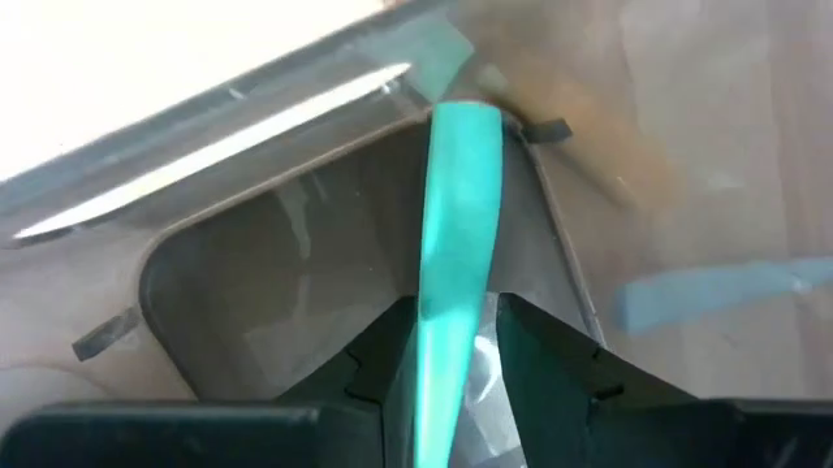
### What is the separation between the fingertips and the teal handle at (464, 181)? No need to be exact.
0.03 m

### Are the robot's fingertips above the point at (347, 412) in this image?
yes

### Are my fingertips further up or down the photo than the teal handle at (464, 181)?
down

